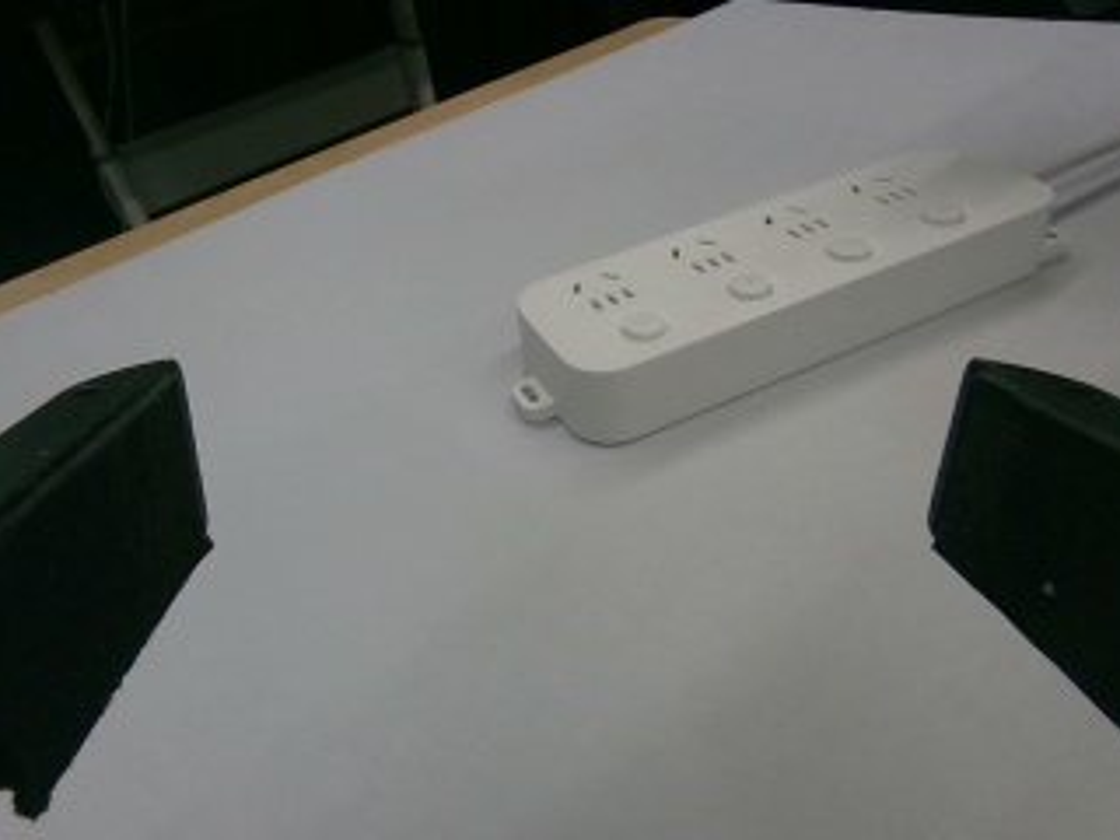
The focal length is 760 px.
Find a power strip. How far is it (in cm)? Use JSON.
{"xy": [792, 292], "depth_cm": 26.2}
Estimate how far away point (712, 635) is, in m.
0.201
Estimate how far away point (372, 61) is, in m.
2.357
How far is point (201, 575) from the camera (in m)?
0.247
